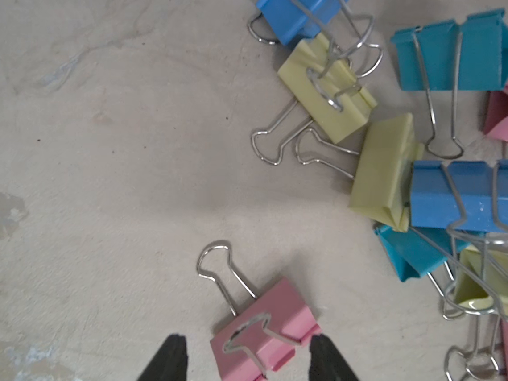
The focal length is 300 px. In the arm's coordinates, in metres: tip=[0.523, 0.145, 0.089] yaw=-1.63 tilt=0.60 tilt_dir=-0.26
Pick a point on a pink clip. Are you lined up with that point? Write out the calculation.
Pink clip: at (263, 332)
Spot straight below the gripper: (233, 298)
Error right in the picture ≈ 0.014 m
Error up in the picture ≈ -0.012 m
Picture right, in the arm's axes = (cos(yaw), sin(yaw)) = (cos(-1.63), sin(-1.63)) = (-0.059, -0.998)
Picture up, in the arm's axes = (-sin(yaw), cos(yaw)) = (0.998, -0.059)
Move = error right × picture right + error up × picture up = 0.014 × (-0.059, -0.998) + (-0.012) × (0.998, -0.059) = (-0.013, -0.013) m
Goal = tip + move = (0.523, 0.145) + (-0.013, -0.013) = (0.510, 0.132) m
Distance to move = √((-0.013)² + (-0.013)²) = 0.018 m
Lined up (within 0.02 m)? 0.018 < 0.02, so yes
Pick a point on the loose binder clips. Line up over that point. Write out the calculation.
Loose binder clips: at (469, 197)
Spot straight below the gripper: (233, 298)
Error right in the picture ≈ 0.104 m
Error up in the picture ≈ 0.050 m
Picture right, in the arm's axes = (cos(yaw), sin(yaw)) = (cos(-1.63), sin(-1.63)) = (-0.059, -0.998)
Picture up, in the arm's axes = (-sin(yaw), cos(yaw)) = (0.998, -0.059)
Move = error right × picture right + error up × picture up = 0.104 × (-0.059, -0.998) + 0.050 × (0.998, -0.059) = (0.044, -0.107) m
Goal = tip + move = (0.523, 0.145) + (0.044, -0.107) = (0.567, 0.038) m
Distance to move = √(0.044² + (-0.107)²) = 0.116 m
Lined up already (within 0.02 m)? 0.116 ≥ 0.02, so no
